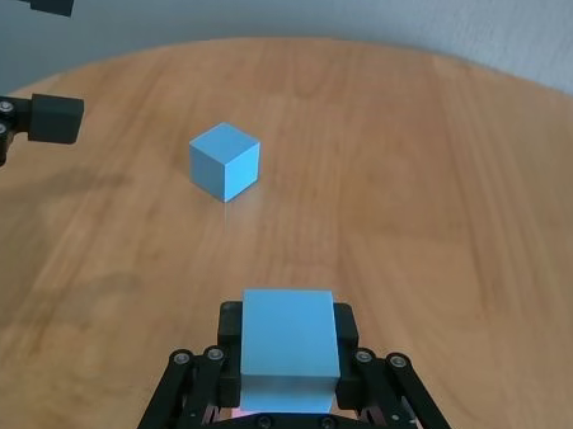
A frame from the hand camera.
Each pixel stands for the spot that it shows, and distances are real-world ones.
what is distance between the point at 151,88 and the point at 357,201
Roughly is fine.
The direct distance between the point at 151,88 and the point at 357,201 works out to 0.19 metres.
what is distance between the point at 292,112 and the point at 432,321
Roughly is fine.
The direct distance between the point at 292,112 and the point at 432,321 works out to 0.19 metres.
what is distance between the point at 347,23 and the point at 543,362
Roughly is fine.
The direct distance between the point at 347,23 and the point at 543,362 works out to 0.38 metres.
